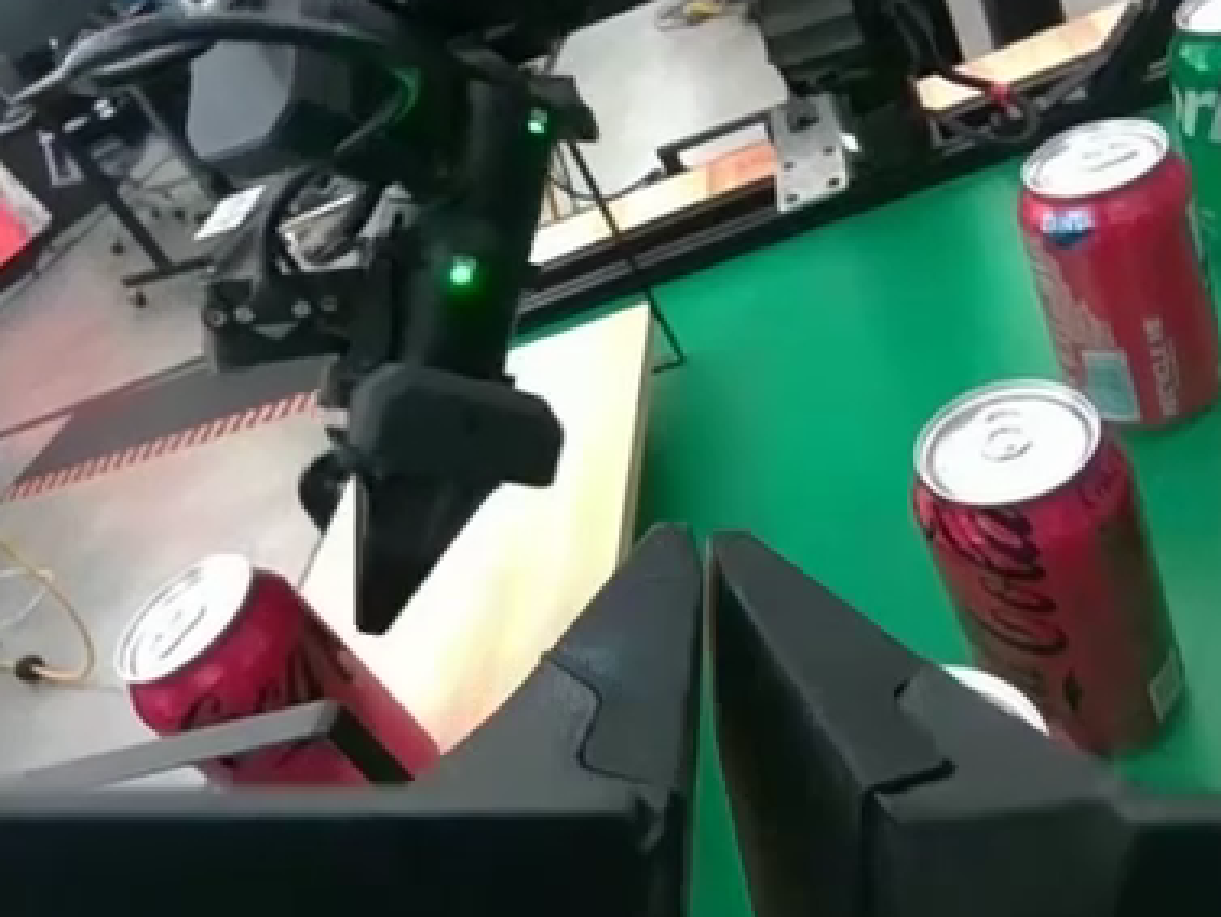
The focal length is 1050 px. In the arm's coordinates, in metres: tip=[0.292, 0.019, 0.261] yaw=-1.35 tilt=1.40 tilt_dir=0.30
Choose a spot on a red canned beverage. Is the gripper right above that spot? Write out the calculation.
Red canned beverage: pixel (1109, 238)
Going straight down, the gripper lands: below the picture
Offset right in the picture ≈ 0.128 m
Offset up in the picture ≈ 0.289 m
Picture right, in the arm's axes = (cos(yaw), sin(yaw)) = (cos(-1.35), sin(-1.35)) = (0.219, -0.976)
Picture up, in the arm's axes = (-sin(yaw), cos(yaw)) = (0.976, 0.219)
Move = offset right × picture right + offset up × picture up = 0.128 × (0.219, -0.976) + 0.289 × (0.976, 0.219) = (0.310, -0.062) m
Target = tip + move = (0.292, 0.019) + (0.310, -0.062) = (0.602, -0.043) m
Length of the move = √(0.310² + (-0.062)²) = 0.316 m
Lined up (within 0.02 m)? 0.316 ≥ 0.02, so no
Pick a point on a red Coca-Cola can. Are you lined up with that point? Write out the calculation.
Red Coca-Cola can: pixel (225, 656)
Going straight down, the gripper lands: below the picture
Offset right in the picture ≈ -0.159 m
Offset up in the picture ≈ 0.121 m
Picture right, in the arm's axes = (cos(yaw), sin(yaw)) = (cos(-1.35), sin(-1.35)) = (0.219, -0.976)
Picture up, in the arm's axes = (-sin(yaw), cos(yaw)) = (0.976, 0.219)
Move = offset right × picture right + offset up × picture up = -0.159 × (0.219, -0.976) + 0.121 × (0.976, 0.219) = (0.083, 0.182) m
Target = tip + move = (0.292, 0.019) + (0.083, 0.182) = (0.375, 0.201) m
Length of the move = √(0.083² + 0.182²) = 0.200 m
Lined up (within 0.02 m)? 0.200 ≥ 0.02, so no
